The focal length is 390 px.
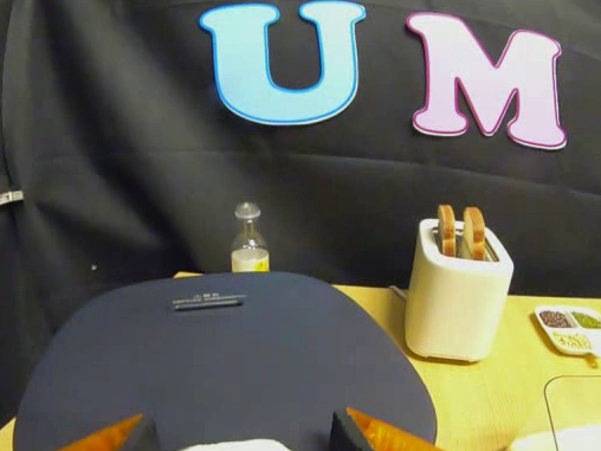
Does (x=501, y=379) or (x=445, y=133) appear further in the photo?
(x=445, y=133)

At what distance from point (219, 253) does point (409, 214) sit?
1.335ft

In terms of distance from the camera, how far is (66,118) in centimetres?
75.9

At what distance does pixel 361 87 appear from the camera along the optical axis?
700mm

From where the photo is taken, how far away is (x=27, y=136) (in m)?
0.74

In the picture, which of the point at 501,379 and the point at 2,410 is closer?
the point at 501,379

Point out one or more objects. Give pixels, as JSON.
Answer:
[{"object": "rice cooker", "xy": [219, 367]}]

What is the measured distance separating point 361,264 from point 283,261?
6.38 inches

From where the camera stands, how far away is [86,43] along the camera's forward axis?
70.6cm

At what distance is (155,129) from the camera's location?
0.75 metres

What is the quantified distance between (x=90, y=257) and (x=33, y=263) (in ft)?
0.54

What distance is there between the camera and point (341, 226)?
2.482 feet

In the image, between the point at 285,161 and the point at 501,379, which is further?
the point at 285,161

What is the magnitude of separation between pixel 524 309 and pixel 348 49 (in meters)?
0.66

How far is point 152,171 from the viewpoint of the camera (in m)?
0.77

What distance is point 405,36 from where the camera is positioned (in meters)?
0.66

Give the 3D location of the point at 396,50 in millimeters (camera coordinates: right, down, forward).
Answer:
(205, -402, 674)

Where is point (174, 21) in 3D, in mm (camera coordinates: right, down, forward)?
(-254, -527, 700)
